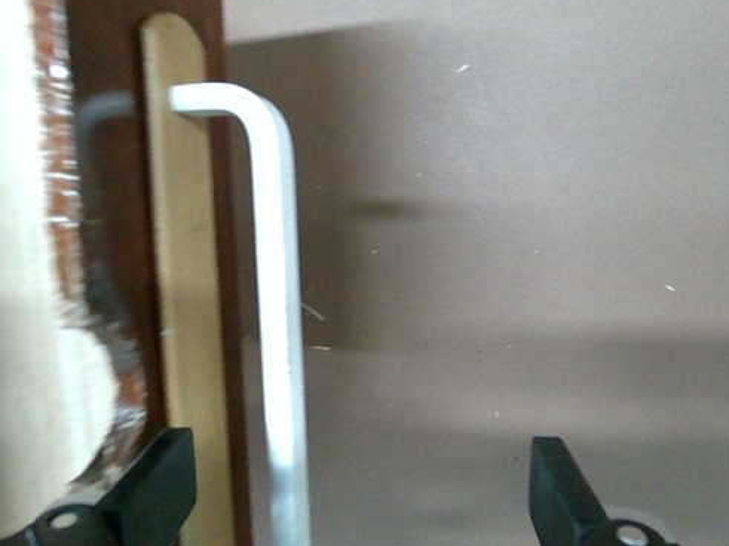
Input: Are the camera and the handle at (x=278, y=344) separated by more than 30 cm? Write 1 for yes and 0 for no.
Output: 0
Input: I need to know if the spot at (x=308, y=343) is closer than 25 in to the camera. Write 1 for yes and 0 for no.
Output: 1
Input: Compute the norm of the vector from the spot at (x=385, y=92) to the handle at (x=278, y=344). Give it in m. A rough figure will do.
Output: They're about 0.18 m apart.
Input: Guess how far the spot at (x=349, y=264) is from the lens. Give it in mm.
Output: The depth is 313 mm.
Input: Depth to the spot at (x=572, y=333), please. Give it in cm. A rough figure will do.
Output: Maybe 28 cm.
